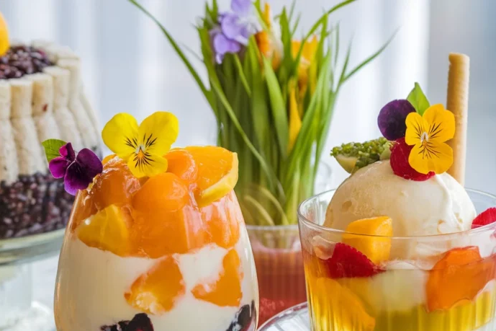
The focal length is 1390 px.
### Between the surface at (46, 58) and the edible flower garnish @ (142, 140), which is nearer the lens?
the edible flower garnish @ (142, 140)

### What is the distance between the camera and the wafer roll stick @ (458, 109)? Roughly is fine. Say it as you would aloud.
six hundred seventy-four millimetres

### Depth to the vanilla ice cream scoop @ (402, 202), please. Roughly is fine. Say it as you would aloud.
six hundred thirty-six millimetres

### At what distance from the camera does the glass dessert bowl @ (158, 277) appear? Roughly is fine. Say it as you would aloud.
five hundred eighty-seven millimetres

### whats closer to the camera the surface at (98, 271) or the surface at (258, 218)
the surface at (98, 271)

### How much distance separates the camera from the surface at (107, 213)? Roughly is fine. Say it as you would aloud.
five hundred ninety millimetres

